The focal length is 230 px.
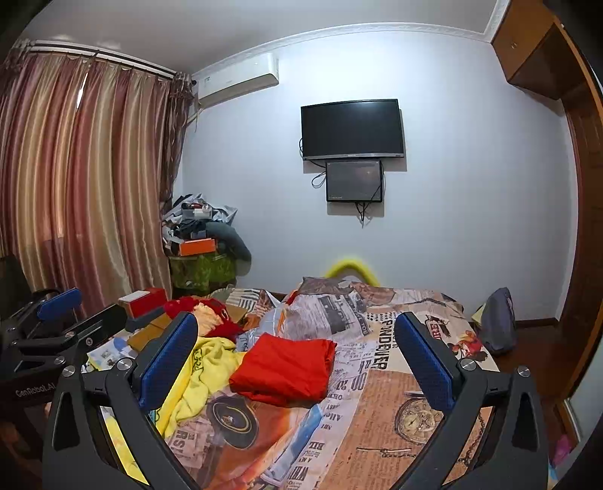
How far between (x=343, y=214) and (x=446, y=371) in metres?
1.63

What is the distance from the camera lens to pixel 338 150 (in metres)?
1.50

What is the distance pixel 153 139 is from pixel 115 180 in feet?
1.81

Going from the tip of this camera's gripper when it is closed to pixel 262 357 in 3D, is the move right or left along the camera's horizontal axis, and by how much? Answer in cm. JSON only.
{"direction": "left", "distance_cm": 8.8}

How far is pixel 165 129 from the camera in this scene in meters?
1.78

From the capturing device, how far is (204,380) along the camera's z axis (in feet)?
1.56

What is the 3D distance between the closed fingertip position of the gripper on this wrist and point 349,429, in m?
0.39

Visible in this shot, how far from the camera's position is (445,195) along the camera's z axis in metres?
1.33

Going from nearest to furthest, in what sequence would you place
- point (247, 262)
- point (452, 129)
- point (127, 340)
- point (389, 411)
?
1. point (389, 411)
2. point (127, 340)
3. point (452, 129)
4. point (247, 262)

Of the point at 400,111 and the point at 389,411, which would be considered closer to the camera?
the point at 389,411

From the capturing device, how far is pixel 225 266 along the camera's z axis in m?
1.89

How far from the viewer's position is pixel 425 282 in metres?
1.49

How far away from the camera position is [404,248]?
1515 millimetres

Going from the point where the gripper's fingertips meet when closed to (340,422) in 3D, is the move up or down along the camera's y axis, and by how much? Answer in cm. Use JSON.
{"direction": "down", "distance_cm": 31.2}

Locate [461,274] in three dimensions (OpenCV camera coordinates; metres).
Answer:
(1.233, 0.187, 1.368)

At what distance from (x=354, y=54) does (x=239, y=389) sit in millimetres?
2181

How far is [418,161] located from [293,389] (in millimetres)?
1561

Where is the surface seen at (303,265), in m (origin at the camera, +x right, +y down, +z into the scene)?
(0.074, 0.133, 1.836)

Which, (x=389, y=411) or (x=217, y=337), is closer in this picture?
(x=389, y=411)

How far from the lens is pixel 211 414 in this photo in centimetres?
37.8

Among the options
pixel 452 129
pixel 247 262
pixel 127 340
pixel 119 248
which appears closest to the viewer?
pixel 127 340

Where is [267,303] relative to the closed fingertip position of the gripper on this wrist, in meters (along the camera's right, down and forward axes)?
(-0.147, 0.264, 1.118)

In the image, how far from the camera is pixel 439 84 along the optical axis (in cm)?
114.7

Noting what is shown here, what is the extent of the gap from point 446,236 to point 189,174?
2.38 m

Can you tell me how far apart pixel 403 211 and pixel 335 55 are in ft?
4.57

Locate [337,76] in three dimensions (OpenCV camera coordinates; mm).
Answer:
(343, -1353, 1427)
